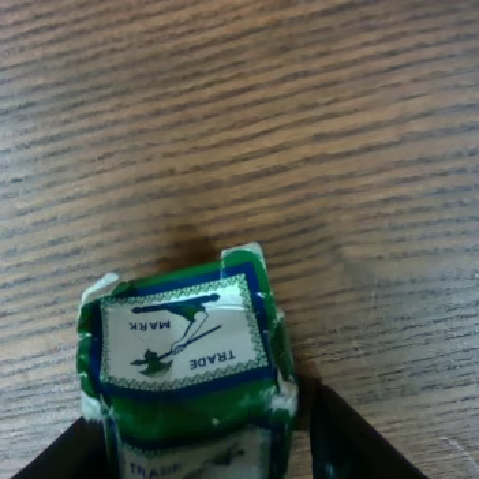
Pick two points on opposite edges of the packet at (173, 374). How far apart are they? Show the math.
Actual size ≈ 3.3 cm
Edge pixels: (80, 384), (292, 363)
Size in the image = √((292 - 80)² + (384 - 363)²) = 213 px
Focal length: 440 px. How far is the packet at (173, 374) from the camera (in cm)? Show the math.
Depth = focal length · actual size / size in the image = 440 · 3.3 / 213 = 6.8 cm
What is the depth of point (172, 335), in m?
0.067
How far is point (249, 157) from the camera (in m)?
0.081
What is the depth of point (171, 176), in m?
0.082
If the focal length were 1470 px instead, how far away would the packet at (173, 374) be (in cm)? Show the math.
Depth = focal length · actual size / size in the image = 1470 · 3.3 / 213 = 22.8 cm
